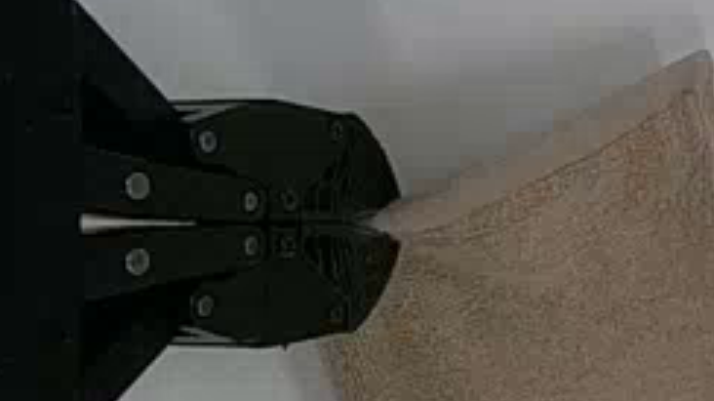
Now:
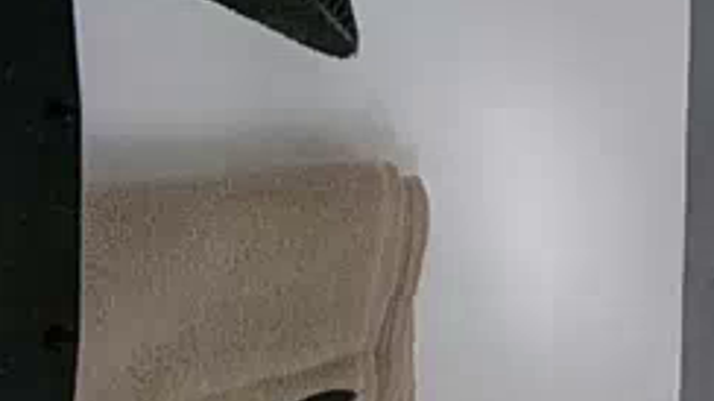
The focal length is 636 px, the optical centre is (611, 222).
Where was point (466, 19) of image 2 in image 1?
out of view
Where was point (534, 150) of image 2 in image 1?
out of view
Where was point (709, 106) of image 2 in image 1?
out of view
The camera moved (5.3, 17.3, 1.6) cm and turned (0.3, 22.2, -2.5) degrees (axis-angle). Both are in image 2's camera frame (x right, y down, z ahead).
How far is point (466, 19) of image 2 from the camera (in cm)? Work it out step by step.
In image 1: out of view, so can't triangulate
Estimated depth ≈ 34.7 cm
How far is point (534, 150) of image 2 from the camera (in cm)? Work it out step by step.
In image 1: out of view, so can't triangulate
Estimated depth ≈ 40.8 cm
